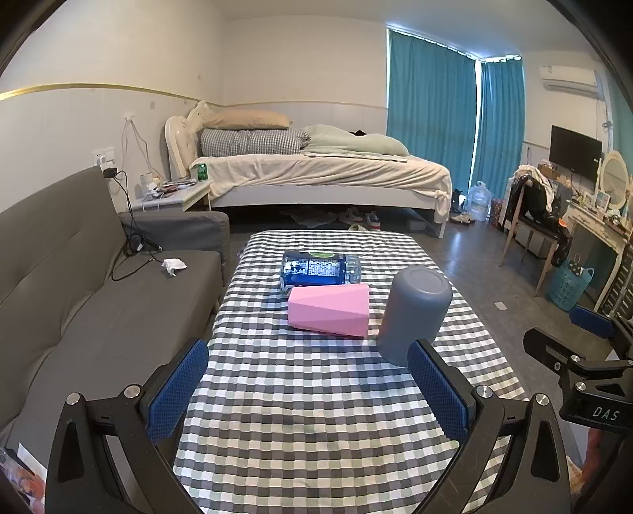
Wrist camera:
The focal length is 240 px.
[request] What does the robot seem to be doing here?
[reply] It seems to be getting ready to handle the cups and bottle on the checkered cloth.
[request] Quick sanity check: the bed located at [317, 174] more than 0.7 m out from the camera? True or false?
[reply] true
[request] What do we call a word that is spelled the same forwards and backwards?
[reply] A word that reads the same in both directions is called a palindrome.
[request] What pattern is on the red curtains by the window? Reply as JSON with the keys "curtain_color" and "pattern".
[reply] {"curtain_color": "teal blue, not red", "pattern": "none, they look plain"}
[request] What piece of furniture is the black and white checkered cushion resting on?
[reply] On the bed
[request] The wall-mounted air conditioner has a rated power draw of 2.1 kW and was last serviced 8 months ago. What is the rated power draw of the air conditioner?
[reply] The air conditioner's rated power draw is 2.1 kW.
